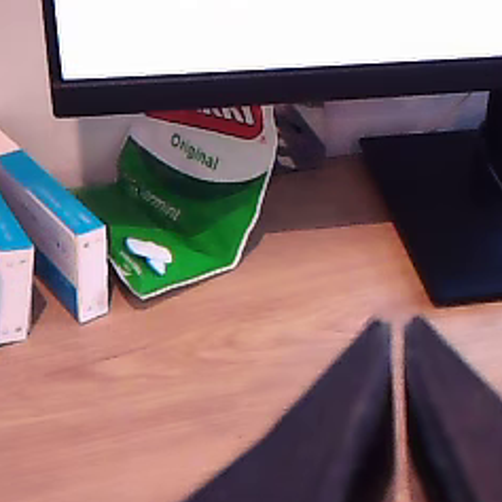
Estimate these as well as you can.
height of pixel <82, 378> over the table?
roughly 0.000 m
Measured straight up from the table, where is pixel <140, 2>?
roughly 0.160 m
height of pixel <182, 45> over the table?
roughly 0.139 m
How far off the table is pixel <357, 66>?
roughly 0.125 m
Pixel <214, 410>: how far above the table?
roughly 0.000 m
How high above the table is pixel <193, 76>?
roughly 0.124 m
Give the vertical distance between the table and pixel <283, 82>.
roughly 0.119 m
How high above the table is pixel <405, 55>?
roughly 0.129 m
